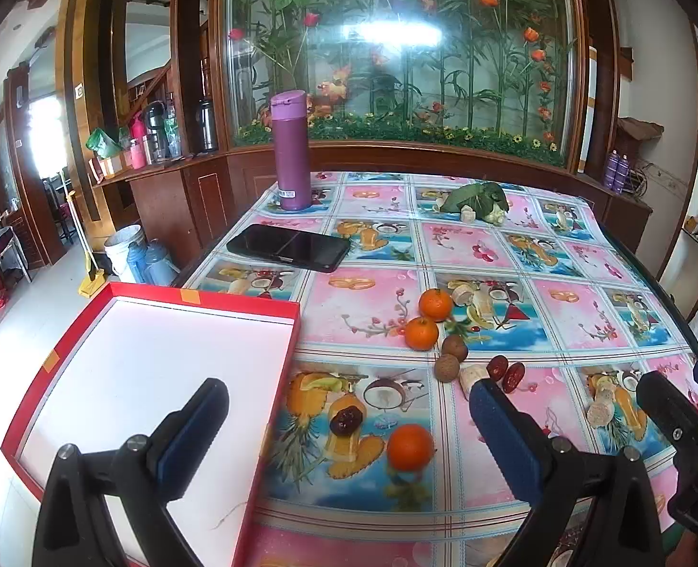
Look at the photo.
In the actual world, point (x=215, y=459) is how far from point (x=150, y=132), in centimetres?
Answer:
186.8 cm
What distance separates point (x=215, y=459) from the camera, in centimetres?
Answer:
16.7 cm
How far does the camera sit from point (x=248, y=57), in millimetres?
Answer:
1075 mm
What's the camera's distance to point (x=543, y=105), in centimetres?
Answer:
103.9 cm
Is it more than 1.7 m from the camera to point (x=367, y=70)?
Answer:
no
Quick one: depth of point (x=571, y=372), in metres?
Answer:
0.225 m
